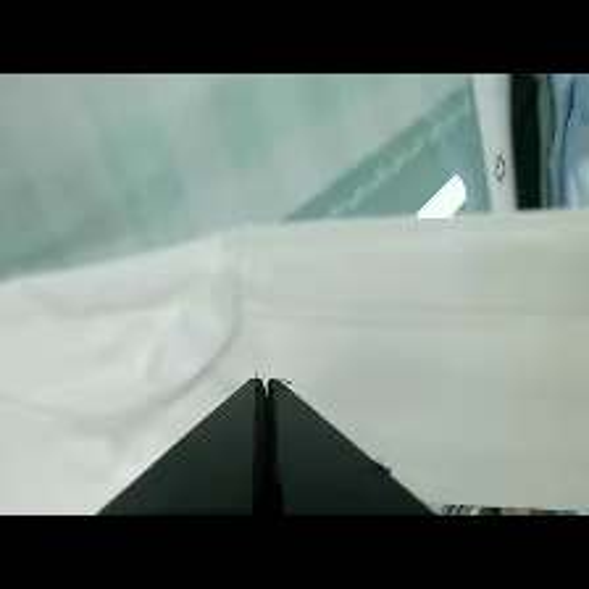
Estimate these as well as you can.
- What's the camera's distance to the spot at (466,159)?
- Roughly 54.6 centimeters
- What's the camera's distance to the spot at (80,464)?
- Roughly 26.5 centimeters
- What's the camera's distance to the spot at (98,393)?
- Roughly 27.2 centimeters
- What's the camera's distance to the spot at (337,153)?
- Roughly 40.0 centimeters
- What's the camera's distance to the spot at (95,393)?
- Roughly 27.1 centimeters
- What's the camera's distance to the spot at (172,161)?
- Roughly 29.8 centimeters
